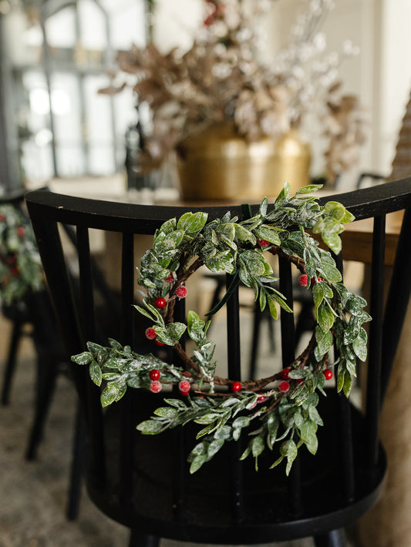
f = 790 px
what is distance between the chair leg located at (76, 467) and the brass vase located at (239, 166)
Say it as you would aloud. Seventy-nine centimetres.
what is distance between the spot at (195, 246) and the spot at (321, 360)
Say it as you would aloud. Twenty-one centimetres.
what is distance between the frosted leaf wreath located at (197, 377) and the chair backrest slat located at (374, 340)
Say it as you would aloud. Twenty-six centimetres.
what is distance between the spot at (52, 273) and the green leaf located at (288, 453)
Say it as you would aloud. Thirty-nine centimetres.
